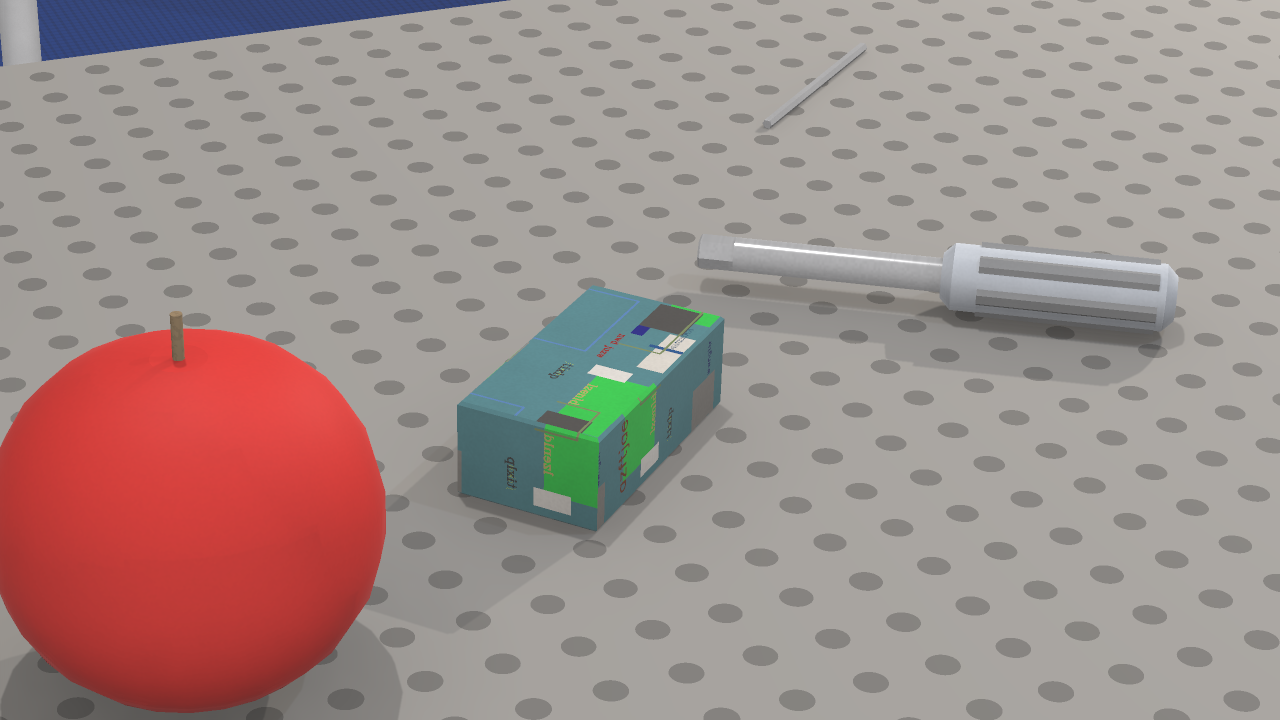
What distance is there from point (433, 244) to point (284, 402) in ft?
0.753

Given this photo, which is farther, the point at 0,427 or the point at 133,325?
the point at 133,325

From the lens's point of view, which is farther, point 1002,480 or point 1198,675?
point 1002,480

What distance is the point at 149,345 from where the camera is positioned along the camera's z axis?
0.558m

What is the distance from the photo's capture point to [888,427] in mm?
689

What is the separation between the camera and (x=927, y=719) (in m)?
0.579

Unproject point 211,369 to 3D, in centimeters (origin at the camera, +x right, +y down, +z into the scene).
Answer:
(-8.7, 0.2, 54.9)

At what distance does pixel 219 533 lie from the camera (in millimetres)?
531

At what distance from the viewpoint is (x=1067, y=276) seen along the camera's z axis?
2.393 ft

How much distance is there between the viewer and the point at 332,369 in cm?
70.7

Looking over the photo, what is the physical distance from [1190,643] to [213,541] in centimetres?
22.2

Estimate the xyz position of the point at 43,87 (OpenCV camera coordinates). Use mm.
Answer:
(-190, -87, 865)

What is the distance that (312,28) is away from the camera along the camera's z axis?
916mm

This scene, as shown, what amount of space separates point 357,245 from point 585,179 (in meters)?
0.080

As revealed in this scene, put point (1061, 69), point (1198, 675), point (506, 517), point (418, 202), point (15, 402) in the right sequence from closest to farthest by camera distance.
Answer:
point (1198, 675)
point (506, 517)
point (15, 402)
point (418, 202)
point (1061, 69)

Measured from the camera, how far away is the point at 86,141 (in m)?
0.829

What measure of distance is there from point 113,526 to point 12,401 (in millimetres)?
169
